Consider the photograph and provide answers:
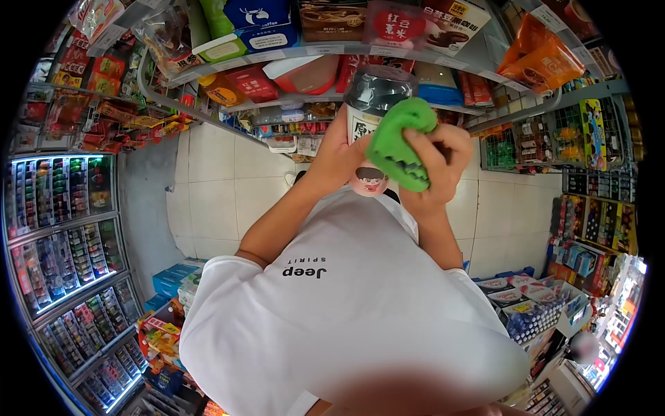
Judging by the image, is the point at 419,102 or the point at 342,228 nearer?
the point at 419,102

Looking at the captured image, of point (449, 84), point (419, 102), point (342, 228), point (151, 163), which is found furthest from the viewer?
point (151, 163)

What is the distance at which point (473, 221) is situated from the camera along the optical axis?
4.842 ft

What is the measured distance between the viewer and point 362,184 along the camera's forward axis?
0.27m

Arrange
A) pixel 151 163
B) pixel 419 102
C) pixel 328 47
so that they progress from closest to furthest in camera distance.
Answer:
pixel 419 102
pixel 328 47
pixel 151 163

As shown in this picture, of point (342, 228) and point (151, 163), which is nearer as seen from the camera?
point (342, 228)

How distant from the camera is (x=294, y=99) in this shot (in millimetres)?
435

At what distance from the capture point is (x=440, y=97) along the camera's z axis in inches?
15.56

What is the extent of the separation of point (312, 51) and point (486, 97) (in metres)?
0.44

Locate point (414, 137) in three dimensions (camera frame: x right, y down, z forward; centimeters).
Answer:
(7.5, -6.2, 16.5)

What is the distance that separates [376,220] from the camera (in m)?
0.37

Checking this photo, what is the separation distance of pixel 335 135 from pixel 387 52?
156mm

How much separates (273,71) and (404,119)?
220 mm

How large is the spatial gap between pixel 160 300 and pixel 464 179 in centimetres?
251.8

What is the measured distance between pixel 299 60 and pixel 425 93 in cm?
30.0

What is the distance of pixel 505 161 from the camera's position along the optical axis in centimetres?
103.3

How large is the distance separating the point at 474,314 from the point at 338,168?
25.3 cm

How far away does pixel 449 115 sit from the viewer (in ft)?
1.73

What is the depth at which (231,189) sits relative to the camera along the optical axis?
157.6cm

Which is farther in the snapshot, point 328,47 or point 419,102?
point 328,47

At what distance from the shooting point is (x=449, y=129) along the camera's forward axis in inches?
6.71

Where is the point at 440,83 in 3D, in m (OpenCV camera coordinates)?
(0.266, -0.299, 0.382)

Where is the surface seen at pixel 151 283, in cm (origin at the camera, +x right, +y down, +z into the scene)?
(-184.7, 77.2, 156.9)
